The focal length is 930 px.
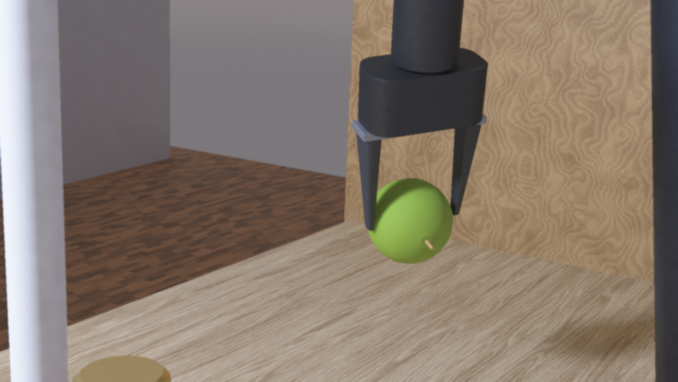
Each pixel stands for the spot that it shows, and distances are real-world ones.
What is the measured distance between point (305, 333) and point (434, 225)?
11.11 inches

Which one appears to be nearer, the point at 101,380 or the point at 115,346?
the point at 101,380

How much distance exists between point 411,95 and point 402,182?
9.5 centimetres

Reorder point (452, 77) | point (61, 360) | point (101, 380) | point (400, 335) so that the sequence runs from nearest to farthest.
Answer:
point (61, 360), point (101, 380), point (452, 77), point (400, 335)

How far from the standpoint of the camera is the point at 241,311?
97.8 centimetres

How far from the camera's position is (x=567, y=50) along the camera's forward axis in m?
1.135

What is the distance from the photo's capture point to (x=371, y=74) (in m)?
0.627

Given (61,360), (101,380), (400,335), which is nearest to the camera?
(61,360)

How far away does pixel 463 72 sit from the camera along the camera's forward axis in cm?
63.4

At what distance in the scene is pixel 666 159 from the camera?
0.371m

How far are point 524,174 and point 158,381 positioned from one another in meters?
0.778

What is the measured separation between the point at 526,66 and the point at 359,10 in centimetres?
25.4

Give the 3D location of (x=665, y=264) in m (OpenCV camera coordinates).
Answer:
(0.131, 0.030, 0.374)

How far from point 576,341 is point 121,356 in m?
0.546

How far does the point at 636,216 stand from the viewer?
1.125 m

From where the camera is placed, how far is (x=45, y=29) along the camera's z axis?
28.6cm

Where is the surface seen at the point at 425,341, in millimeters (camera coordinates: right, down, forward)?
(86, 148, 918)

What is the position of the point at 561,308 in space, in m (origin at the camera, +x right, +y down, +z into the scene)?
(0.246, 0.129, 1.027)

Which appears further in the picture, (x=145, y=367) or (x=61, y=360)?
(x=145, y=367)

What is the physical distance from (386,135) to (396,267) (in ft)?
1.719

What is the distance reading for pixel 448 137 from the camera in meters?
1.244

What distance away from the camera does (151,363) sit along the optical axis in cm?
52.4

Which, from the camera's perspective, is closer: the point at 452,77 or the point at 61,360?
the point at 61,360
